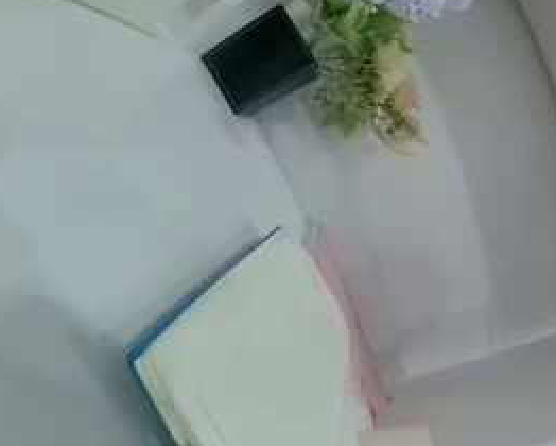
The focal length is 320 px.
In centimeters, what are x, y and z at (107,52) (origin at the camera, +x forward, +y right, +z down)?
(18.0, -10.0, -11.4)

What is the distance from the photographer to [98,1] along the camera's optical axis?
7.25 inches

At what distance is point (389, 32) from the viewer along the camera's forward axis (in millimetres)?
453

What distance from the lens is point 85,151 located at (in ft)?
0.409

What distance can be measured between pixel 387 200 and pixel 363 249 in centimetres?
9.3

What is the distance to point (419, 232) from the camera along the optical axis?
58.1 cm

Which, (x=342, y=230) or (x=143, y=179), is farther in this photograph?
(x=342, y=230)

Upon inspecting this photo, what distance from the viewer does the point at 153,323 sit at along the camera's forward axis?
0.412 feet

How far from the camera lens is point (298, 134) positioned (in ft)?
1.807

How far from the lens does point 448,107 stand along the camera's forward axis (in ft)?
1.744

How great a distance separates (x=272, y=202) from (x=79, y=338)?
32.5cm

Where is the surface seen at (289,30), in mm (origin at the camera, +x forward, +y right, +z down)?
(372, 22, -224)

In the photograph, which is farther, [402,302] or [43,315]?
[402,302]

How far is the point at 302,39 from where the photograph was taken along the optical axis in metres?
0.375

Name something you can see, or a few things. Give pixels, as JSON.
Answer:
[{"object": "notebook", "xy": [255, 368]}]

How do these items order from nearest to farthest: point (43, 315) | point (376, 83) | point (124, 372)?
point (43, 315) < point (124, 372) < point (376, 83)

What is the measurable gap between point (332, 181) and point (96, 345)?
51.5 cm

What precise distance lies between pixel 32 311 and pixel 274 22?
1.317 feet
